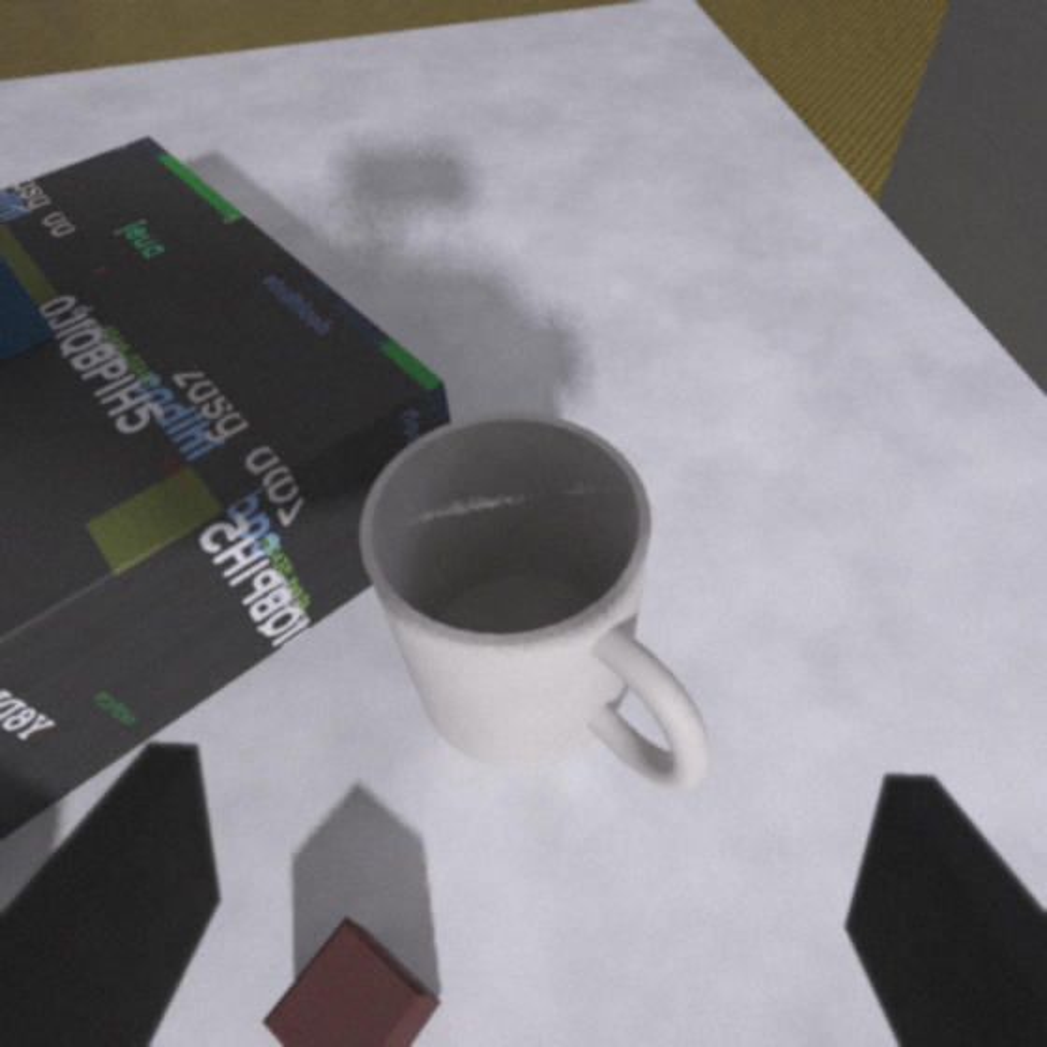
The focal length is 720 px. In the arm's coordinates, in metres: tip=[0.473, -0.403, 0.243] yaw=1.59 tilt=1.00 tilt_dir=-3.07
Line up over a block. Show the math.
Block: pixel (352, 997)
Where the gripper would land, going straight down: (555, 972)
Error right in the picture ≈ -0.049 m
Error up in the picture ≈ -0.010 m
Picture right, in the arm's axes = (cos(yaw), sin(yaw)) = (cos(1.59), sin(1.59)) = (-0.019, 1.000)
Picture up, in the arm's axes = (-sin(yaw), cos(yaw)) = (-1.000, -0.019)
Move = error right × picture right + error up × picture up = -0.049 × (-0.019, 1.000) + (-0.010) × (-1.000, -0.019) = (0.011, -0.049) m
New position = tip + move = (0.473, -0.403) + (0.011, -0.049) = (0.484, -0.452) m
Distance to move = √(0.011² + (-0.049)²) = 0.050 m
Lined up already (within 0.02 m)? 0.050 ≥ 0.02, so no
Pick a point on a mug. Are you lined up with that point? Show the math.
Mug: pixel (516, 565)
Where the gripper would land, going straight down: (555, 972)
Error right in the picture ≈ -0.017 m
Error up in the picture ≈ 0.128 m
Picture right, in the arm's axes = (cos(yaw), sin(yaw)) = (cos(1.59), sin(1.59)) = (-0.019, 1.000)
Picture up, in the arm's axes = (-sin(yaw), cos(yaw)) = (-1.000, -0.019)
Move = error right × picture right + error up × picture up = -0.017 × (-0.019, 1.000) + 0.128 × (-1.000, -0.019) = (-0.128, -0.019) m
New position = tip + move = (0.473, -0.403) + (-0.128, -0.019) = (0.345, -0.422) m
Distance to move = √((-0.128)² + (-0.019)²) = 0.129 m
Lined up (within 0.02 m)? 0.129 ≥ 0.02, so no
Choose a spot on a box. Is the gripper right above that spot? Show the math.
Box: pixel (171, 460)
Where the gripper would land, going straight down: (555, 972)
Error right in the picture ≈ -0.119 m
Error up in the picture ≈ 0.122 m
Picture right, in the arm's axes = (cos(yaw), sin(yaw)) = (cos(1.59), sin(1.59)) = (-0.019, 1.000)
Picture up, in the arm's axes = (-sin(yaw), cos(yaw)) = (-1.000, -0.019)
Move = error right × picture right + error up × picture up = -0.119 × (-0.019, 1.000) + 0.122 × (-1.000, -0.019) = (-0.120, -0.121) m
New position = tip + move = (0.473, -0.403) + (-0.120, -0.121) = (0.353, -0.524) m
Distance to move = √((-0.120)² + (-0.121)²) = 0.170 m
Lined up (within 0.02 m)? 0.170 ≥ 0.02, so no
